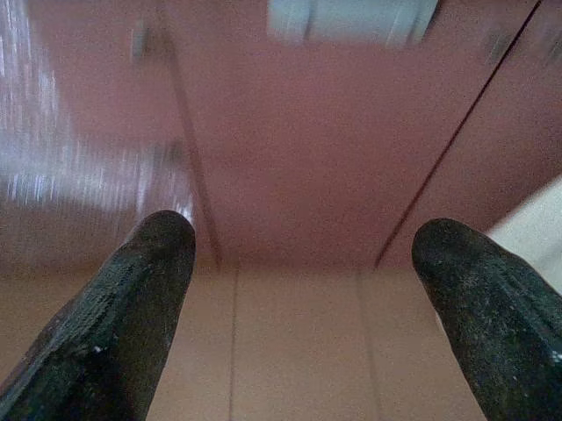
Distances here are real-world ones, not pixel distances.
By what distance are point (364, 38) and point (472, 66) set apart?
0.409 ft

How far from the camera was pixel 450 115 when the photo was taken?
42.8 centimetres

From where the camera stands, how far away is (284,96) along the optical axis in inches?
16.01

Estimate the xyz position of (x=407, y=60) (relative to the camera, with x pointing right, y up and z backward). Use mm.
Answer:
(132, 156, -362)

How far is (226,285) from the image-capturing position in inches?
32.15

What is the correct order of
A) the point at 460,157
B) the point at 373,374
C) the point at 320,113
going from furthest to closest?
the point at 373,374 > the point at 460,157 > the point at 320,113

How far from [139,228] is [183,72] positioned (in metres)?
0.34

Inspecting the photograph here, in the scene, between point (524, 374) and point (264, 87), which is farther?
point (264, 87)

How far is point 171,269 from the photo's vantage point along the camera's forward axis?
81mm

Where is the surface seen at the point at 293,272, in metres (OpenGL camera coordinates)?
(0.031, -0.143, -0.833)

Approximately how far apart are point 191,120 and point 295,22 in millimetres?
180

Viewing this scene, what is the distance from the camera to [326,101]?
411 mm

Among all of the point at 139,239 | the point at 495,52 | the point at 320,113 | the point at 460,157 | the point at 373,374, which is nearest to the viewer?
the point at 139,239

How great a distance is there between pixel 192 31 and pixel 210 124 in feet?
0.42

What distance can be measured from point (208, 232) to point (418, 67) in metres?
0.52

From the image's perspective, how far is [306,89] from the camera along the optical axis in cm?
39.6

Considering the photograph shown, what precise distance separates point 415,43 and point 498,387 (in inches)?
13.94

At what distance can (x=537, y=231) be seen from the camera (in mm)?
481

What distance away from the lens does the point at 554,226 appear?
46.6 cm

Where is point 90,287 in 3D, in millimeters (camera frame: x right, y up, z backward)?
(-35, -14, -65)

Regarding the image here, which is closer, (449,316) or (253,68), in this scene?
(449,316)

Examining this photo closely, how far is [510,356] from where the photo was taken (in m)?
0.06
